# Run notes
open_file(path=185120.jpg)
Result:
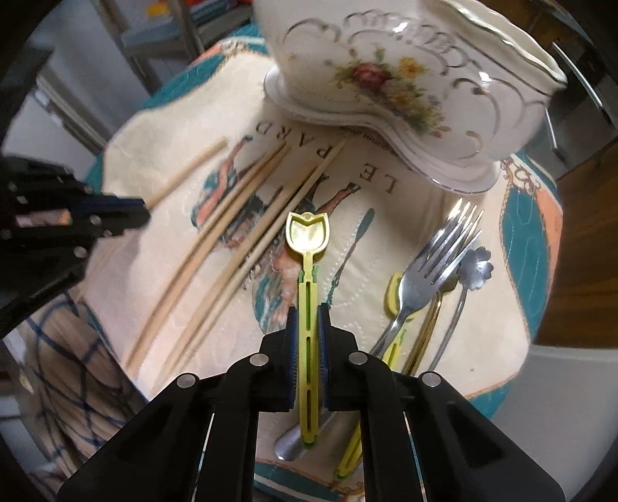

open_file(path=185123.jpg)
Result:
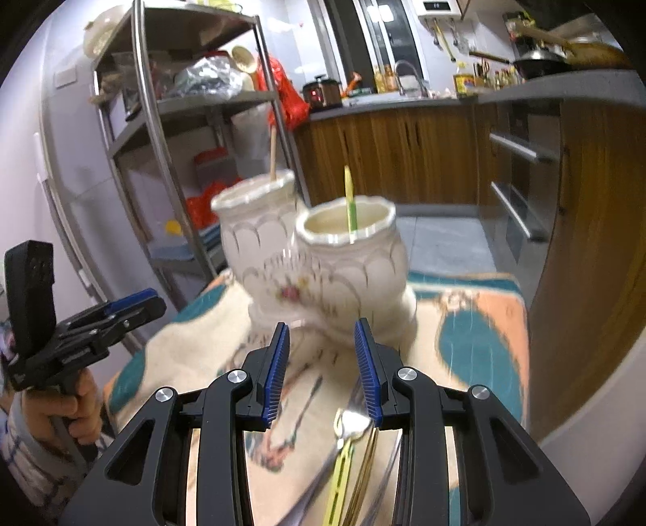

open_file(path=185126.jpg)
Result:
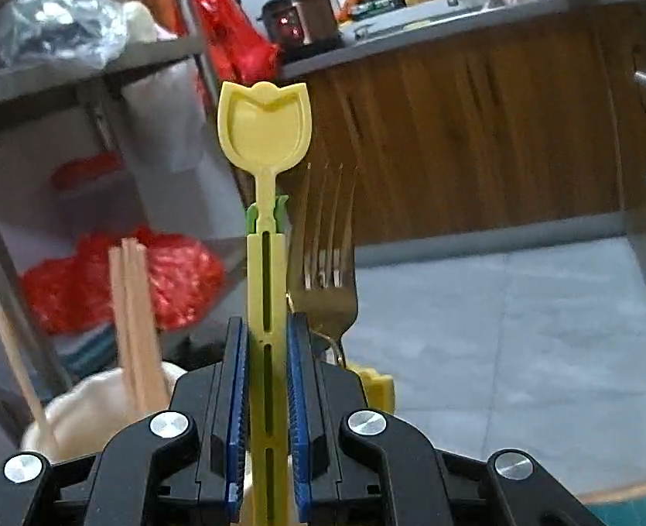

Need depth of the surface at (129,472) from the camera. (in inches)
about 2.6 inches

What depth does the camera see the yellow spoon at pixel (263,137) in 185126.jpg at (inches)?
about 4.8 inches

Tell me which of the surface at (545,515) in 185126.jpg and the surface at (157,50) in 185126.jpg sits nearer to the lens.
the surface at (545,515) in 185126.jpg

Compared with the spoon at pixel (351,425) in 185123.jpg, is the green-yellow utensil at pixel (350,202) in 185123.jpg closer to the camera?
no

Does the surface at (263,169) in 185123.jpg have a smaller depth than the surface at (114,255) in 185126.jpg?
no

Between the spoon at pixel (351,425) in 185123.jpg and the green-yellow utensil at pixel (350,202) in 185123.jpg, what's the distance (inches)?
about 7.2 inches

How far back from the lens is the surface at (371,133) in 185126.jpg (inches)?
about 60.1 inches

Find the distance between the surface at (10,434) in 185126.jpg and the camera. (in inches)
about 29.4 inches

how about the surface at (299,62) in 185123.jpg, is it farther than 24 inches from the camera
yes

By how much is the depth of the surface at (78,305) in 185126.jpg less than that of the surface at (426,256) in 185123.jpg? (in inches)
21.8 inches

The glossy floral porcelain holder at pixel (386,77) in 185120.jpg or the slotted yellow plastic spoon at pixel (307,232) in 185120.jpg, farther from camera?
the slotted yellow plastic spoon

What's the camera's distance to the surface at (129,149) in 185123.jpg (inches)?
about 22.8 inches

